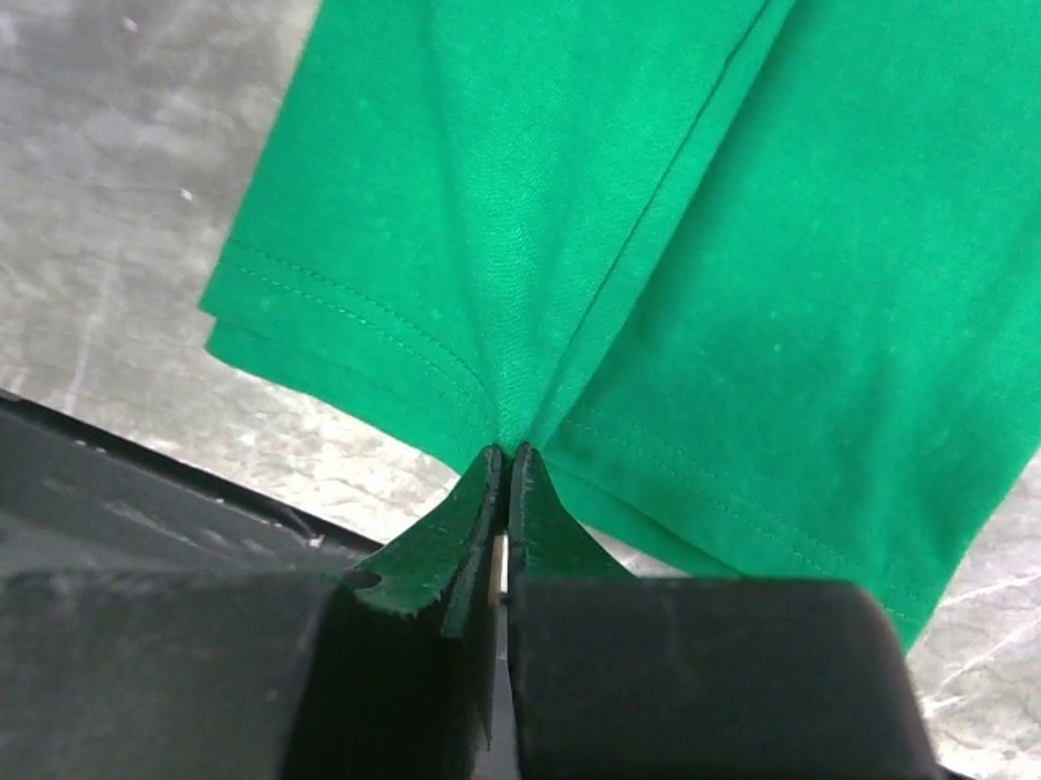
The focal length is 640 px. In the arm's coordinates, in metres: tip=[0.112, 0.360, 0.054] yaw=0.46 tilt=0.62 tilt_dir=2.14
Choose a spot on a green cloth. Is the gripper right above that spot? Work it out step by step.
Green cloth: pixel (706, 251)
Where the gripper would land: (520, 437)
Error right in the picture ≈ 0.048 m
Error up in the picture ≈ 0.047 m
Picture right, in the arm's axes = (cos(yaw), sin(yaw)) = (cos(0.46), sin(0.46)) = (0.896, 0.444)
Picture up, in the arm's axes = (-sin(yaw), cos(yaw)) = (-0.444, 0.896)
Move = error right × picture right + error up × picture up = 0.048 × (0.896, 0.444) + 0.047 × (-0.444, 0.896) = (0.022, 0.063) m
Target = tip + move = (0.112, 0.360) + (0.022, 0.063) = (0.134, 0.423) m
Length of the move = √(0.022² + 0.063²) = 0.067 m
Lined up (within 0.02 m)? 0.067 ≥ 0.02, so no
